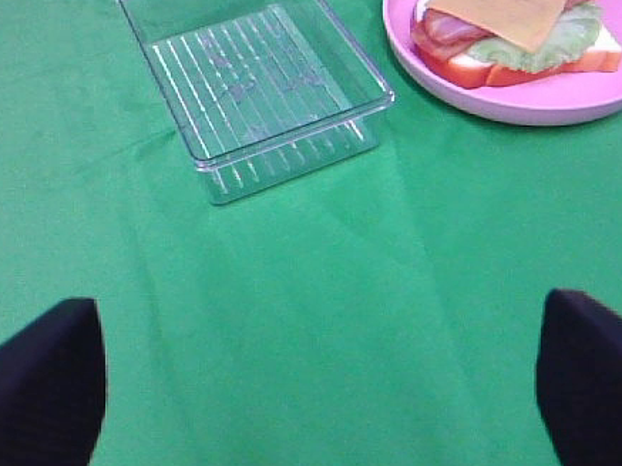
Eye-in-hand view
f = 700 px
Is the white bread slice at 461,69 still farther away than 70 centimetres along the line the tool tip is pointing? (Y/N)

N

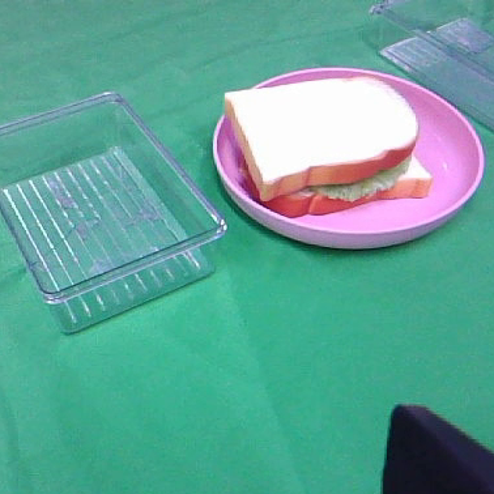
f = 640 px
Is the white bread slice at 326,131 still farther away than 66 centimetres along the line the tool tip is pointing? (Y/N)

N

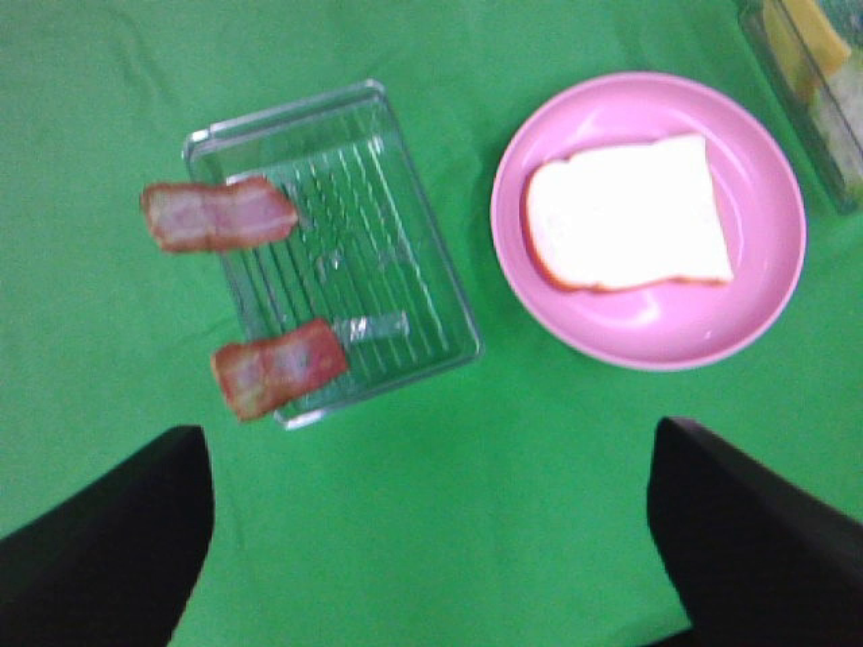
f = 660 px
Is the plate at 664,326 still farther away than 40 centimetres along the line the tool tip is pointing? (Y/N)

N

